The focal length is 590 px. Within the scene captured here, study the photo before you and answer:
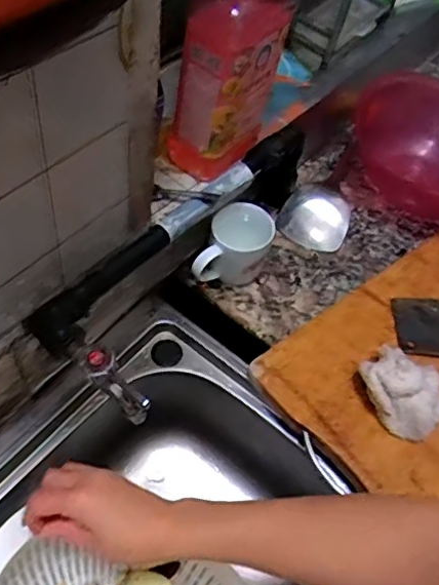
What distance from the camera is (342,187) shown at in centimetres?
86.6

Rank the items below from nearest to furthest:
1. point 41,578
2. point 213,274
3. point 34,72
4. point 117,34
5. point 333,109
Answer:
point 34,72 → point 117,34 → point 41,578 → point 213,274 → point 333,109

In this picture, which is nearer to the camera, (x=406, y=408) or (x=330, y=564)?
(x=330, y=564)

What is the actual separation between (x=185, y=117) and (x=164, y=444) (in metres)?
0.416

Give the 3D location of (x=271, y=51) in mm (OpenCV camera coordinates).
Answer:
(53, -246, 588)

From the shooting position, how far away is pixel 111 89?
0.446 m

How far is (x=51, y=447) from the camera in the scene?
0.630m

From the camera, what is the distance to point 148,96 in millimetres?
485

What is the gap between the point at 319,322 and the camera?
0.704 m

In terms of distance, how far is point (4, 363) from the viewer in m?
0.558

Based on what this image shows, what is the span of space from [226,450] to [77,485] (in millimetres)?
324

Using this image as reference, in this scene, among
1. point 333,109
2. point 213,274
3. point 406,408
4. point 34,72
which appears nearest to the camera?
point 34,72

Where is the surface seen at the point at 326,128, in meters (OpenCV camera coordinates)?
(0.170, -0.260, 0.920)

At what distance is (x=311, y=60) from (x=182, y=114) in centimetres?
32.2

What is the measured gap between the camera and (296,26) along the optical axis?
835 millimetres

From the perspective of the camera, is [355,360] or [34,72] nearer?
[34,72]

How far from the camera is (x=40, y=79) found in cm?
38.3

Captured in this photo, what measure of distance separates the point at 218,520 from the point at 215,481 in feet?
1.078

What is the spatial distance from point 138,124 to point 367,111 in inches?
24.05

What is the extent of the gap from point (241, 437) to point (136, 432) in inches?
5.51

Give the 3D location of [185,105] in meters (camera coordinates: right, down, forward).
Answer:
(-0.037, -0.199, 0.611)

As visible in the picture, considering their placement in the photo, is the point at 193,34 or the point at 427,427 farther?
the point at 427,427

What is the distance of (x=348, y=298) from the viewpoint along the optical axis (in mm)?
730
